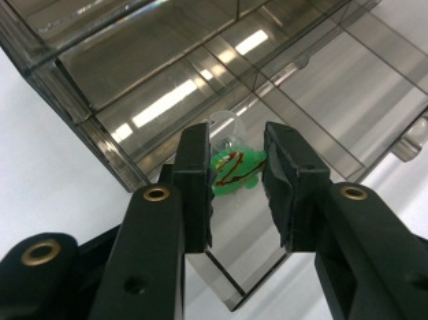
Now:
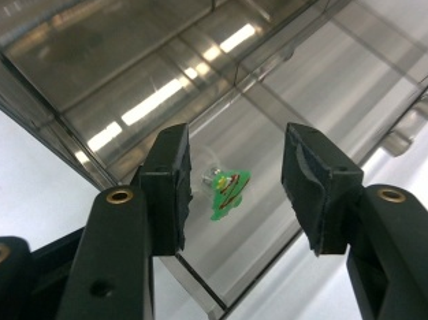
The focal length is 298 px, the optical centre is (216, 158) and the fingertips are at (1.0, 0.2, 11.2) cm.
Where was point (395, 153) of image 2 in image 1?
[405, 159]
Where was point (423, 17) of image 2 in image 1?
out of view
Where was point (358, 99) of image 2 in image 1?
[371, 106]
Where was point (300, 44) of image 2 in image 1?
[315, 53]
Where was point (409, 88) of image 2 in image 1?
[419, 97]
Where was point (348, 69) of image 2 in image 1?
[361, 77]
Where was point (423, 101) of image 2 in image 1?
out of view
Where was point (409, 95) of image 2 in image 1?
[419, 104]
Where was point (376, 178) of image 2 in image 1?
[387, 181]
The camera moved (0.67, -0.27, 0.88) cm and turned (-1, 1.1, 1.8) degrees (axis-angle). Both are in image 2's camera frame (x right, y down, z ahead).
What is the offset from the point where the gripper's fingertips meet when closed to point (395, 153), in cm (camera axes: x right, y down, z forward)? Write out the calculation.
Same point in image 1: (405, 159)
Lens distortion: small
With the camera's turn undone = (405, 159) rotated by (1, -1.1, -1.8) degrees = (397, 148)
Parallax in y = 148 - 153 = -5 px, too small to triangulate
Estimated depth: about 12.4 cm
Right of the camera = (x - centre x) * depth / focal length = (395 - 216) * 12.4 / 298 = 7.4 cm
Down from the camera = (y - centre y) * depth / focal length = (153 - 158) * 12.4 / 298 = -0.2 cm
From the fingertips = (right, down, depth) - fingertips = (7.4, -0.2, 12.4) - (1.0, 0.2, 11.2) = (6.4, -0.4, 1.2) cm
Between the fingers? no
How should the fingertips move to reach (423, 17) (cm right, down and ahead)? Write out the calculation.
Same point in image 1: out of view, so can't triangulate
Estimated depth: about 21.3 cm
Right of the camera: about 15.0 cm
Down from the camera: about -10.3 cm
From the fingertips = (right, down, depth) - fingertips = (15.0, -10.3, 21.3) - (1.0, 0.2, 11.2) = (14.0, -10.5, 10.1) cm
Between the fingers? no
